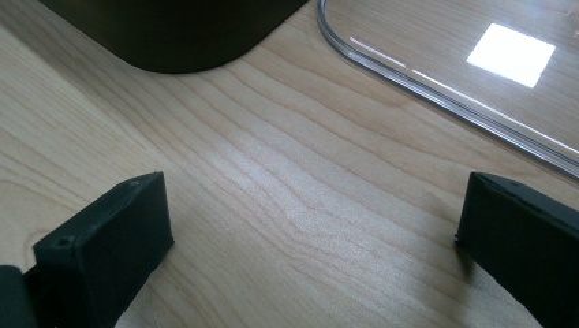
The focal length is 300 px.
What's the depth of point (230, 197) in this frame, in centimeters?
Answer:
12.2 cm
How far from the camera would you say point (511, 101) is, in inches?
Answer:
5.5 in
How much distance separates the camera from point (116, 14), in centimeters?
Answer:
12.6 cm
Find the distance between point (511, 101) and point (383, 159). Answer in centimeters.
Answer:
7.1 cm
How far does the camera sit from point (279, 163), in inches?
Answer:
5.1 in
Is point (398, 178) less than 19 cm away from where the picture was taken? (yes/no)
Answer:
Yes
